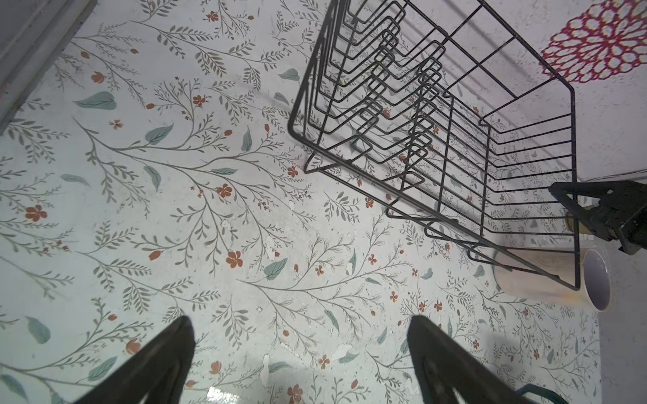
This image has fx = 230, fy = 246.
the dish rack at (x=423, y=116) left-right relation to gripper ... Right.
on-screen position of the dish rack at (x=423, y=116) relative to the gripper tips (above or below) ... Above.
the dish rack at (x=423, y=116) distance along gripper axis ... 361 mm.
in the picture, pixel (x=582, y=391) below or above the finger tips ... Below.
